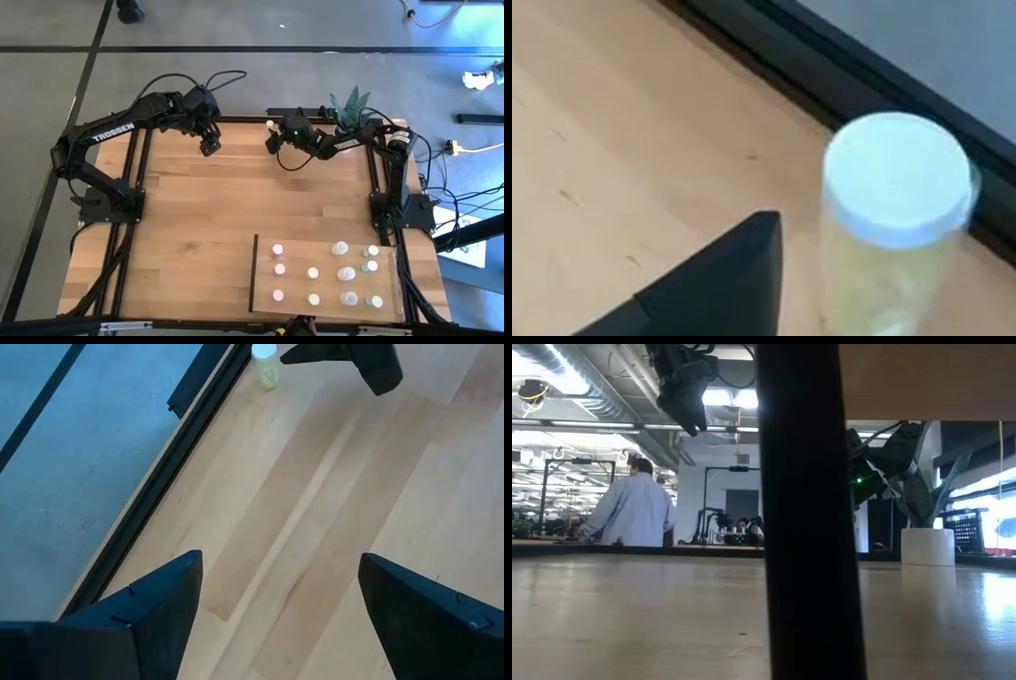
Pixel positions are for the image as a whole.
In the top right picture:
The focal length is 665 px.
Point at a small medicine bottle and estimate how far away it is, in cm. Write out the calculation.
Pixel: (892, 257)
Opposite edges: (821, 235), (960, 240)
Span in pixels = √((960 − 821)² + (240 − 235)²) = 139 px
Actual span ≈ 2.6 cm
Distance = focal length × actual span / span in pixels = 665 × 2.6 / 139 = 12.4 cm
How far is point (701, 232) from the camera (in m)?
0.179
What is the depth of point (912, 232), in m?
0.115
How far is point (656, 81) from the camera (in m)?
0.216
